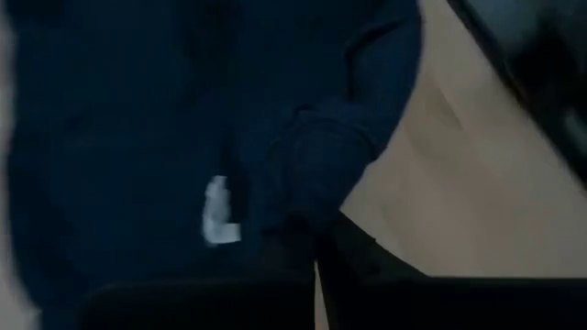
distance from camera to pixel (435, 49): 25.7 cm
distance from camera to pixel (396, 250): 20.0 cm
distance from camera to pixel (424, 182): 21.6 cm
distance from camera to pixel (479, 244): 20.1 cm
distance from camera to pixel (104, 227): 19.6 cm
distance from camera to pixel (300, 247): 7.1 cm
